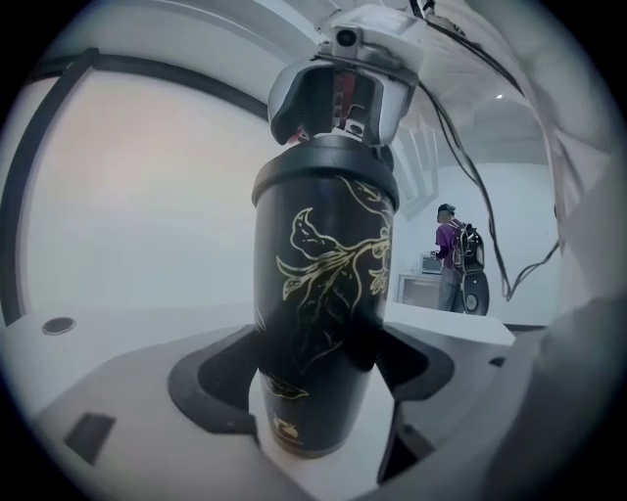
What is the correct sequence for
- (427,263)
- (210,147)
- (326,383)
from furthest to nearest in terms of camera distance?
(427,263)
(210,147)
(326,383)

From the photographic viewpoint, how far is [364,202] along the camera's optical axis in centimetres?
7.9

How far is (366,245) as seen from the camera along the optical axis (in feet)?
0.264

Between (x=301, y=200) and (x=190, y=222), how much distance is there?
0.701m

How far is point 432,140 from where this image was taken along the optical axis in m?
1.005

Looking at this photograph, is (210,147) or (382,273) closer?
(382,273)

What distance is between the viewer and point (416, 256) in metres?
2.150

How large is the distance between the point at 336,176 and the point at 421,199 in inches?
113.03

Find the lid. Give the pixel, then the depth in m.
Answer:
[327, 171], 0.075 m

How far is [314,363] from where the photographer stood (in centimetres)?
7.5

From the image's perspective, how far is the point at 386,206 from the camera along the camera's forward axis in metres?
0.089

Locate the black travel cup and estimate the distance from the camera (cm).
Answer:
[323, 294], 7.6 cm

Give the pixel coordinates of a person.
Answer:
(450,254)

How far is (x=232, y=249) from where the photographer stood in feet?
2.173

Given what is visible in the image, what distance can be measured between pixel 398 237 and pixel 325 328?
216.5cm

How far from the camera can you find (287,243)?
0.080 metres

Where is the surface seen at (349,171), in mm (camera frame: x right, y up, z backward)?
(18, 45, -76)

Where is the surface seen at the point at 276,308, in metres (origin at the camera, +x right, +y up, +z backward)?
(-0.023, -0.034, -0.081)

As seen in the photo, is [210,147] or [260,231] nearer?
[260,231]

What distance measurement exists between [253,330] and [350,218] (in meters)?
0.099
